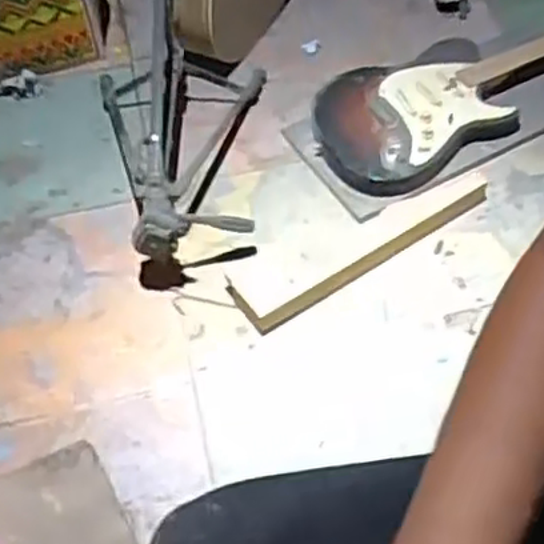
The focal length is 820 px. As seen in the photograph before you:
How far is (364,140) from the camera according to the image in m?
1.432

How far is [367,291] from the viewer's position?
4.294ft

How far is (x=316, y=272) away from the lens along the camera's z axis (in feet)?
4.357

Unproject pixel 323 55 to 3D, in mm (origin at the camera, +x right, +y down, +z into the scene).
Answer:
(106, -445, 1661)

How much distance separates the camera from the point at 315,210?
1.412 metres

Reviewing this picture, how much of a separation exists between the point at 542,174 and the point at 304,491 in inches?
40.53

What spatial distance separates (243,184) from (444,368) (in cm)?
49.7

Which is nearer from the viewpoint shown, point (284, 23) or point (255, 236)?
point (255, 236)

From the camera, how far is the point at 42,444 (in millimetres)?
1218

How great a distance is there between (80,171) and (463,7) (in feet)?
2.885

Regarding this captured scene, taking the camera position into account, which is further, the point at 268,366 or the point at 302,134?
the point at 302,134

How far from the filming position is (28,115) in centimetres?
158.8

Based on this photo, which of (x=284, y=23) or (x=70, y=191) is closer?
(x=70, y=191)

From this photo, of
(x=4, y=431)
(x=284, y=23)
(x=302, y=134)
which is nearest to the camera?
(x=4, y=431)

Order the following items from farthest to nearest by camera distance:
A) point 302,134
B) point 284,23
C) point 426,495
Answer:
point 284,23 > point 302,134 > point 426,495

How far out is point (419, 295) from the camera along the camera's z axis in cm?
130.7

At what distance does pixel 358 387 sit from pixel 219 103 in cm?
67.2

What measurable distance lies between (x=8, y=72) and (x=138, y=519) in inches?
37.16

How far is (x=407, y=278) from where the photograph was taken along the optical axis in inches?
52.16

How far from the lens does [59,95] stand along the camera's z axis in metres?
1.608

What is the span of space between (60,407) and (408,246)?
23.71 inches

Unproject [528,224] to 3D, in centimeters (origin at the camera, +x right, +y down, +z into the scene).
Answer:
(44.3, -8.2, 138.8)

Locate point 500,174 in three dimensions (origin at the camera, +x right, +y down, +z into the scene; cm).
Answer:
(41.0, -17.6, 144.1)
